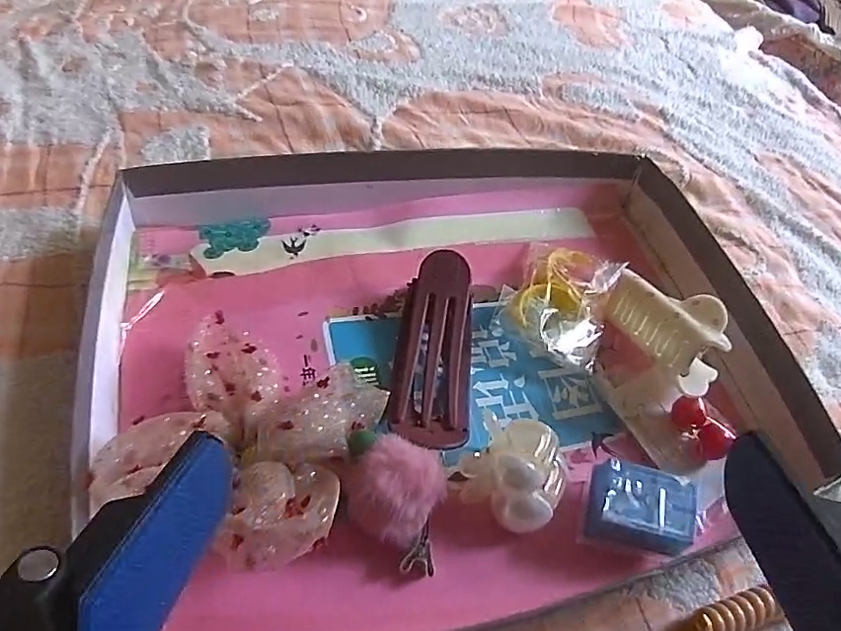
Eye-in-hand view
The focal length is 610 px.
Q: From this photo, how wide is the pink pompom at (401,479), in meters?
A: About 0.030 m, judging by the image.
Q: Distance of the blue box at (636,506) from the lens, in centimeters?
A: Its depth is about 20.9 cm.
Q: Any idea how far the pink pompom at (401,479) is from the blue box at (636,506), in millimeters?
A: That's roughly 88 mm.
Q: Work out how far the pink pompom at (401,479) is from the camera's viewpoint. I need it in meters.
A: 0.190 m or so.
